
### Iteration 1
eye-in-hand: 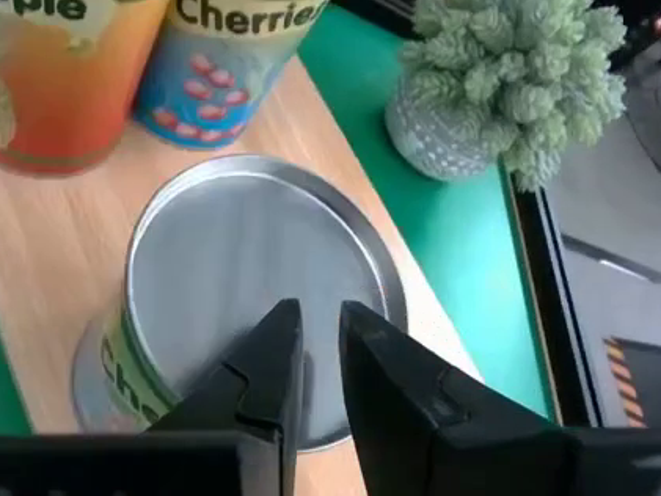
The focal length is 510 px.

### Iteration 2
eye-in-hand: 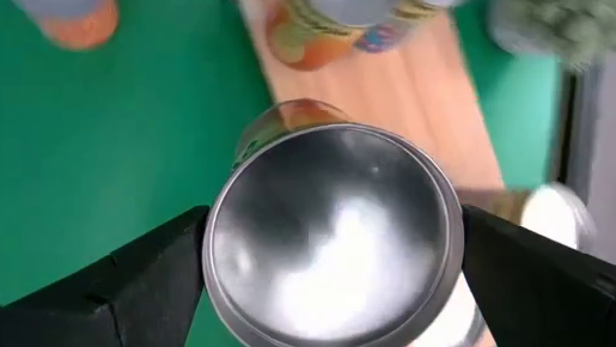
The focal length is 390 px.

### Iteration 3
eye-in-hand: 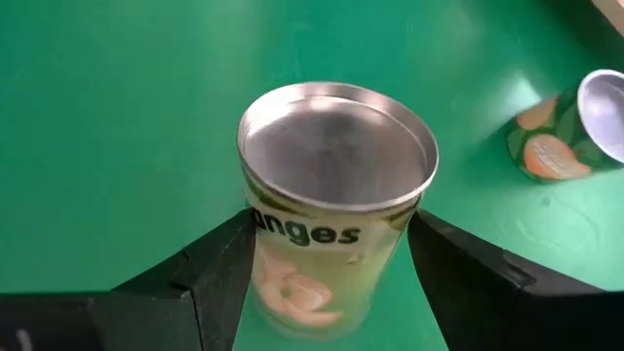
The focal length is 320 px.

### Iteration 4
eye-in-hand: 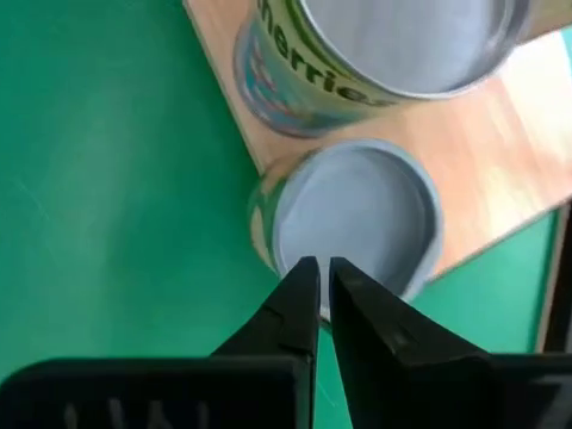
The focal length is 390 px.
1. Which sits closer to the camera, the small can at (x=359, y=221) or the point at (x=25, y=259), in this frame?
the small can at (x=359, y=221)
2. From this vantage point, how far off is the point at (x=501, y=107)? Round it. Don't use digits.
twenty-four centimetres
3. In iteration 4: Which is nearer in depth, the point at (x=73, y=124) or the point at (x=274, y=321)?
the point at (x=274, y=321)
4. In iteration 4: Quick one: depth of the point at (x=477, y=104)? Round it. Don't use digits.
twenty-three centimetres
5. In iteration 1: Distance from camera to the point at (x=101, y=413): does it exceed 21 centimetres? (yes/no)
no
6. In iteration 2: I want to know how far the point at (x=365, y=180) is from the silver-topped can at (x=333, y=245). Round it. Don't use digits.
two centimetres
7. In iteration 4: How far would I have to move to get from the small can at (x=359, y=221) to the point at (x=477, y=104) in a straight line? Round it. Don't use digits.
thirteen centimetres
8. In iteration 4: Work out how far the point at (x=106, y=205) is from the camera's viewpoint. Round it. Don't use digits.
twenty-one centimetres
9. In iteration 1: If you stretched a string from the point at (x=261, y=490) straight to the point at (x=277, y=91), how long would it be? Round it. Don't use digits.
twenty-six centimetres
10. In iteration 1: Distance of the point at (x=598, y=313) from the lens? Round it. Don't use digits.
one hundred ninety-eight centimetres
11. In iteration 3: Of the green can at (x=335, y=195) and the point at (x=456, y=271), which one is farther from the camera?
the green can at (x=335, y=195)
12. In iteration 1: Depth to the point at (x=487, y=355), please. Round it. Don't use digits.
thirty-five centimetres
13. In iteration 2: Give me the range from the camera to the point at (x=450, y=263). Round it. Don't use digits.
eleven centimetres
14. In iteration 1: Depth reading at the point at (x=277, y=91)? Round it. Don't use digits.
twenty-eight centimetres
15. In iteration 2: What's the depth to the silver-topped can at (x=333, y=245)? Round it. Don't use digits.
eleven centimetres
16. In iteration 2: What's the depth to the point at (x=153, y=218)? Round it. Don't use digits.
thirty-three centimetres
